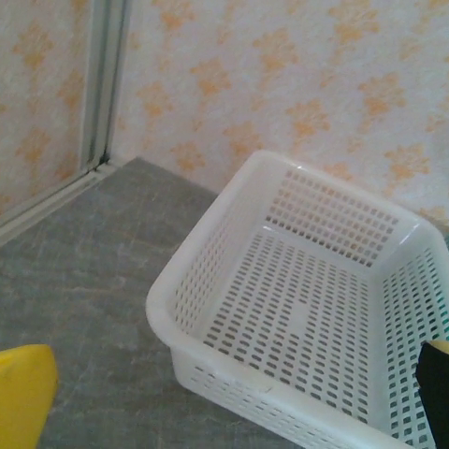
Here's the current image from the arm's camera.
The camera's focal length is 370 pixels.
the white basket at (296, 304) lateral side relative to the gripper: Right
the white basket approach depth from the fingertips: 278 mm
